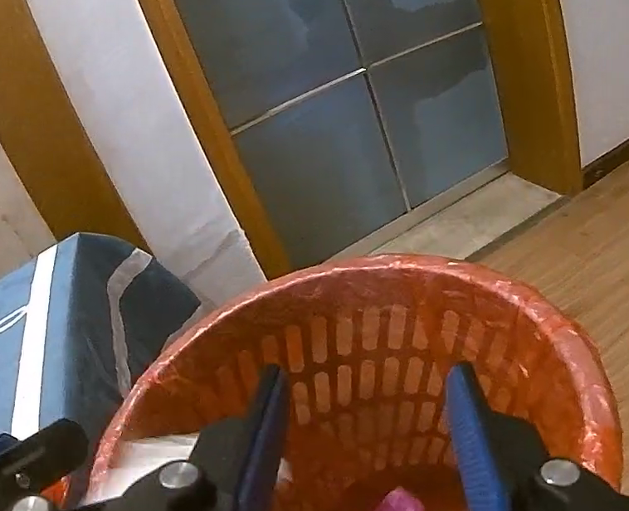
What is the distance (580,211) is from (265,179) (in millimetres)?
985

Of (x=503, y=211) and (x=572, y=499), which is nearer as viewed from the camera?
(x=572, y=499)

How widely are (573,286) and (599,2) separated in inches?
35.47

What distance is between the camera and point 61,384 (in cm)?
33.4

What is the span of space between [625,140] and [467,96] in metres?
0.620

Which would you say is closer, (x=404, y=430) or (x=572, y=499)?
(x=572, y=499)

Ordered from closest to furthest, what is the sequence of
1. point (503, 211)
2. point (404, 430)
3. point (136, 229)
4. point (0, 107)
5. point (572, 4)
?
point (404, 430) → point (0, 107) → point (136, 229) → point (572, 4) → point (503, 211)

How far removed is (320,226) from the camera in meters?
1.567

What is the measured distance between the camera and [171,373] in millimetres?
320

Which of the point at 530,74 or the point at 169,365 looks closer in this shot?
the point at 169,365

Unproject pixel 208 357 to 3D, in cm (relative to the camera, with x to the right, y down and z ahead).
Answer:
(-7.3, 6.9, 33.9)

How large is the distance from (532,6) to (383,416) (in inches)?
50.73

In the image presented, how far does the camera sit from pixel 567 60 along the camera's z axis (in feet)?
4.166

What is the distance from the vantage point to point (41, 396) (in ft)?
1.080

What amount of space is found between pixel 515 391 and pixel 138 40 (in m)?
0.896

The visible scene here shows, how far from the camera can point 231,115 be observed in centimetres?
132.0

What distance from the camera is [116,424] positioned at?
290mm

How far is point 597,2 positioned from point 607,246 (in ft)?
2.535

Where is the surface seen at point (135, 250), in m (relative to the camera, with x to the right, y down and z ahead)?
(-0.240, -0.006, 0.653)

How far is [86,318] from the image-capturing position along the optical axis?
442 millimetres

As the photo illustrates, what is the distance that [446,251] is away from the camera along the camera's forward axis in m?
1.531

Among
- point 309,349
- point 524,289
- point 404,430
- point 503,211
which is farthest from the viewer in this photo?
point 503,211

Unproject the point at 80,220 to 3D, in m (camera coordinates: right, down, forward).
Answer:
(-0.479, -0.071, 0.962)
